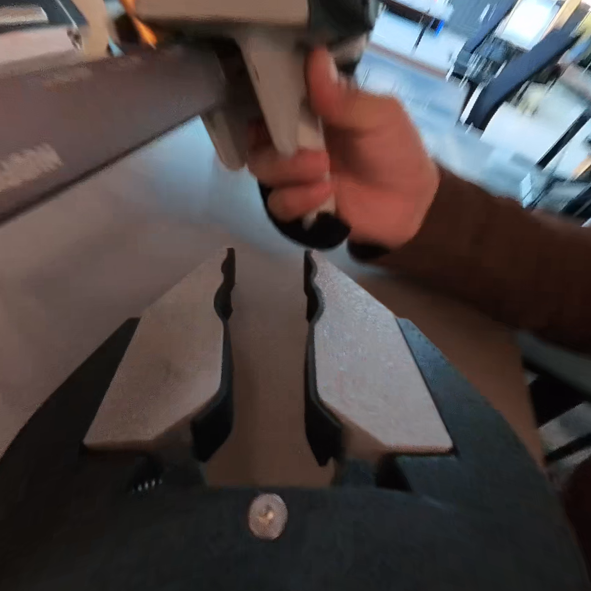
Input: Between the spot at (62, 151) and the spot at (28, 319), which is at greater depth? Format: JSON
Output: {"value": "spot at (28, 319)"}
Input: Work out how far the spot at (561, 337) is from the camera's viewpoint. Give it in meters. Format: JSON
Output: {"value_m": 0.316}
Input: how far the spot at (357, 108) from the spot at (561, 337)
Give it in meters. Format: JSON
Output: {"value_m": 0.282}
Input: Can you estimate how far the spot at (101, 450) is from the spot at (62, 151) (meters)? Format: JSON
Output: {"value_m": 0.061}
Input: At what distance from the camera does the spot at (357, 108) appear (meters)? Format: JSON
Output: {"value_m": 0.166}
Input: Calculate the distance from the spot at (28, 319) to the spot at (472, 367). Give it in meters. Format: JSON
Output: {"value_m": 0.300}
